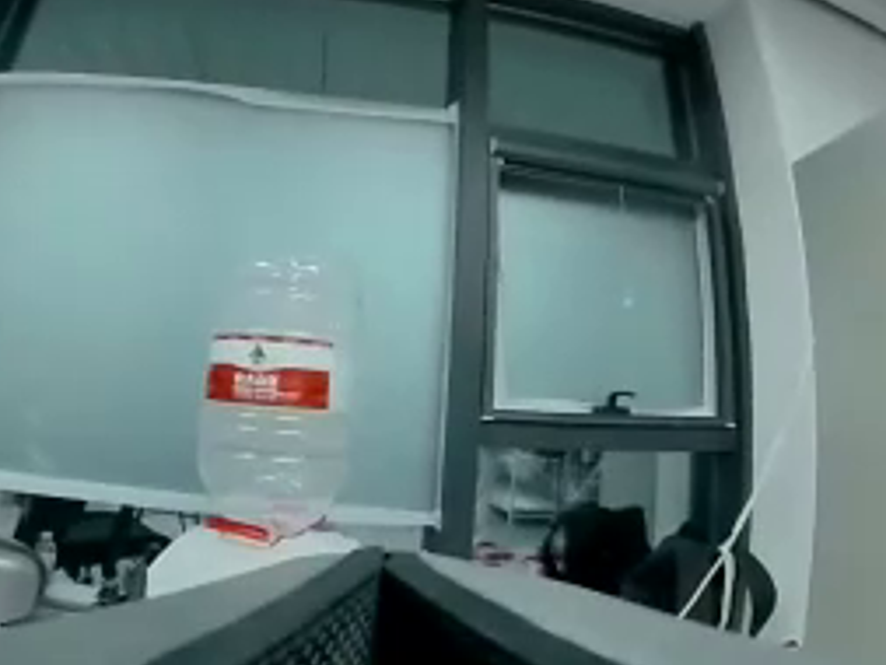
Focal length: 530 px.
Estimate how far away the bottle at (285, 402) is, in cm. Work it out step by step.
Physical span ≈ 20.2 cm
Edge pixels: (204, 402), (344, 402)
Span in pixels = 344 - 204 = 140 px
Depth = focal length × physical span / span in pixels = 530 × 20.2 / 140 = 76.5 cm
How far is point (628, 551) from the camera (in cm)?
151.6
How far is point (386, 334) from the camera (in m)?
1.420
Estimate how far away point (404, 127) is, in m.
1.546
